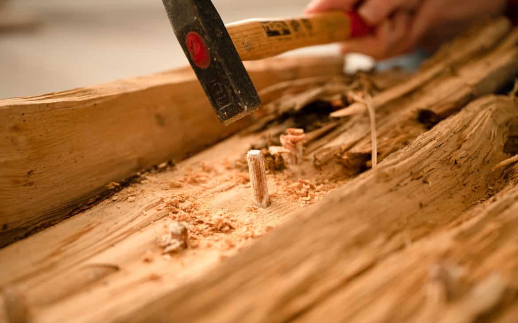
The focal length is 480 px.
For my lab report, what is the width of the curled wood shaving located at x=373, y=123?
Answer: 4mm
The length of the red marking on hammer head located at x=198, y=49 is what?
Answer: 23mm
length the curled wood shaving located at x=373, y=123 please
Options: 48mm | 26mm | 8mm | 14mm
Answer: 48mm
Tell me how far into the scene the curled wood shaving located at x=373, y=123 sits, measured from the camera.
Options: 151mm | 317mm | 1387mm | 663mm
Answer: 317mm
